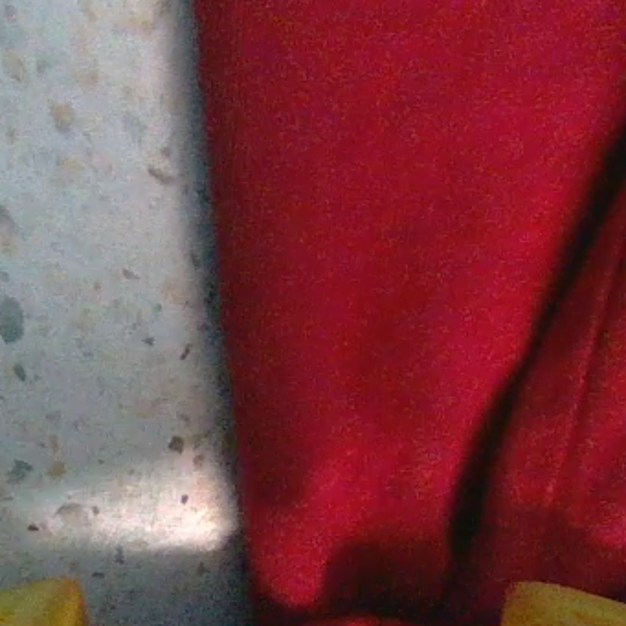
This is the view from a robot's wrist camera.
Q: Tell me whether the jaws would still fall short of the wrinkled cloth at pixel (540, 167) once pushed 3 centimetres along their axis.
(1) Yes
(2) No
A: (1) Yes
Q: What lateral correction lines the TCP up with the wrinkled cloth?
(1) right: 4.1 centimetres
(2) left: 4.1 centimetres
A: (1) right: 4.1 centimetres
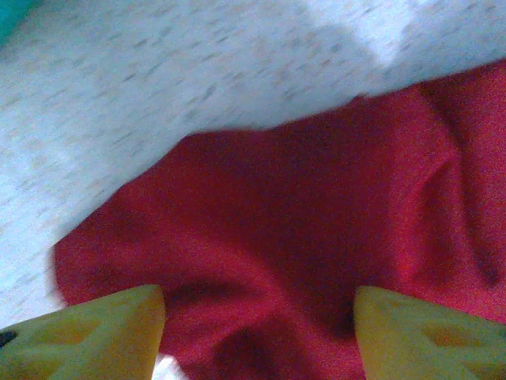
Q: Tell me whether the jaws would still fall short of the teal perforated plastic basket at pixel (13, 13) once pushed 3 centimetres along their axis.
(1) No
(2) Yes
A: (2) Yes
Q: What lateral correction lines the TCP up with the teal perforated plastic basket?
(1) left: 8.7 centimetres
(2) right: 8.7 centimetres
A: (1) left: 8.7 centimetres
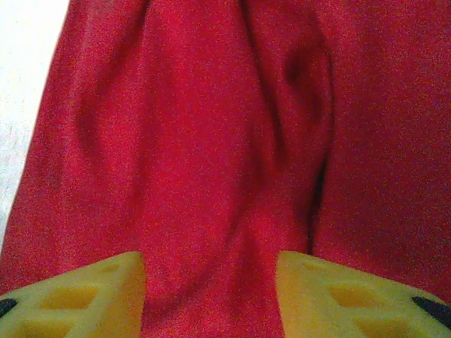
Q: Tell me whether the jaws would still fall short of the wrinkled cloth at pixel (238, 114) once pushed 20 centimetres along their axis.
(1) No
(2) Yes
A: (1) No
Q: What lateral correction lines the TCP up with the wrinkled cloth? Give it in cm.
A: right: 1.7 centimetres
